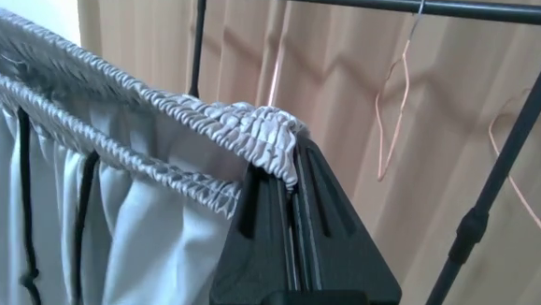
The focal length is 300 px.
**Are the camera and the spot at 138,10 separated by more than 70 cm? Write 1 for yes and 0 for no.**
1

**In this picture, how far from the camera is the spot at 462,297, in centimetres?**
67.8 cm.

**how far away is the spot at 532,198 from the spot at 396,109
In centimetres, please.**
29.0 cm.

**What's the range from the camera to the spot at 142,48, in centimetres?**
105.7 cm.

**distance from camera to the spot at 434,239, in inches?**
27.1 in.

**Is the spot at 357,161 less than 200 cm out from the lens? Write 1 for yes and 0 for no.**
1

